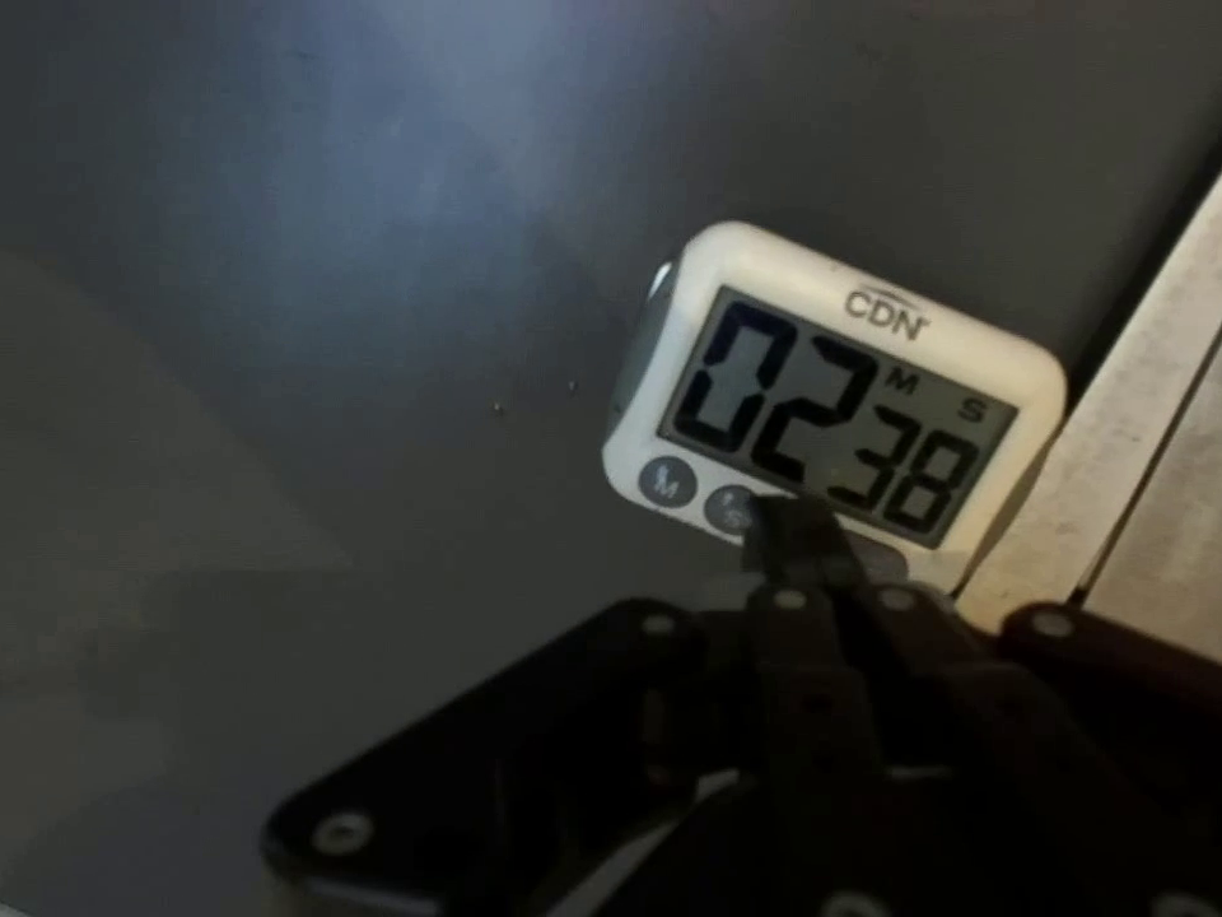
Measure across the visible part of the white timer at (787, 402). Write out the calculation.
True size ~ 8.2 cm
Opposite edges: (635, 340), (1016, 496)
Size in pixels = sqrt((1016 - 635)**2 + (496 - 340)**2) = 412 px
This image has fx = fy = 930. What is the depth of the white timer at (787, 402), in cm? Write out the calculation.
Depth = focal length * true size / size in pixels = 930 * 8.2 / 412 = 18.5 cm
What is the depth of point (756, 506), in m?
0.17
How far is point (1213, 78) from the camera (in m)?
0.18
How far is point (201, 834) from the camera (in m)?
0.28
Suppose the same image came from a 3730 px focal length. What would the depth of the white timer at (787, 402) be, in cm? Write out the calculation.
Depth = focal length * true size / size in pixels = 3730 * 8.2 / 412 = 74.2 cm
